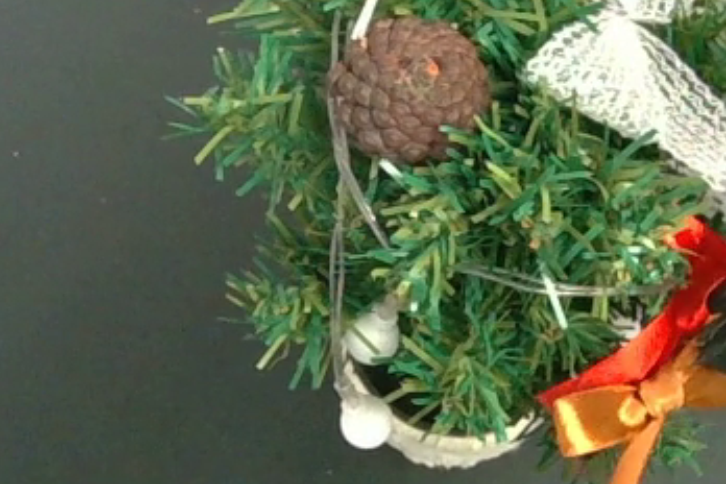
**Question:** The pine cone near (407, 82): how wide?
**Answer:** 3.8 centimeters.

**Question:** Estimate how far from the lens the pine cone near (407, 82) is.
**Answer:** 19.7 centimeters.

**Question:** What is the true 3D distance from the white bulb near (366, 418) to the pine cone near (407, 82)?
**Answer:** 10.2 centimeters.

